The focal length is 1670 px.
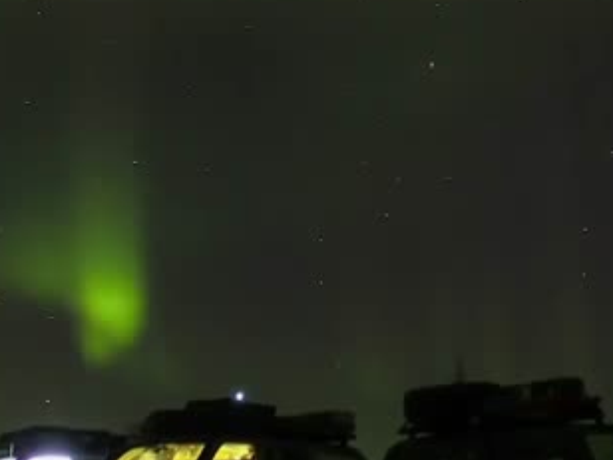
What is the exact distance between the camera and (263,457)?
56.7ft

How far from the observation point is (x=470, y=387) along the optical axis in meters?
14.2

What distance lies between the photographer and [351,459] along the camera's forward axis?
718 inches

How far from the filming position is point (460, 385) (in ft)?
46.9
